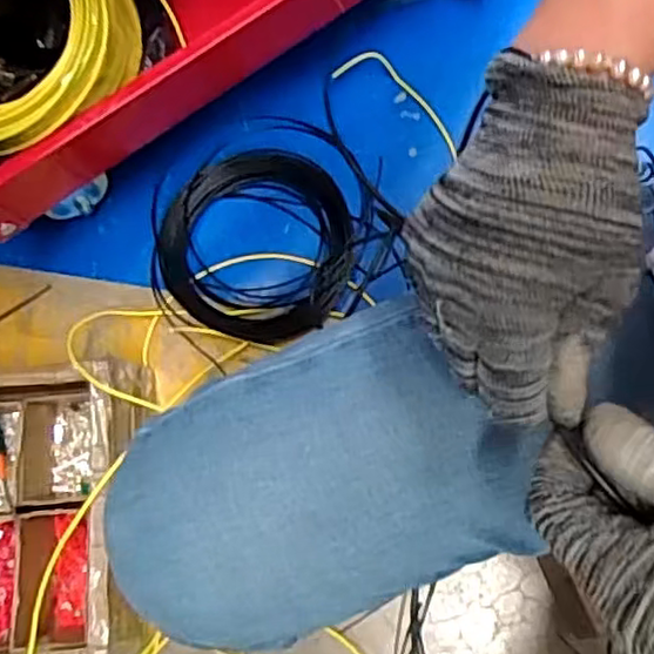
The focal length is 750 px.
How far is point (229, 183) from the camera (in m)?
0.78
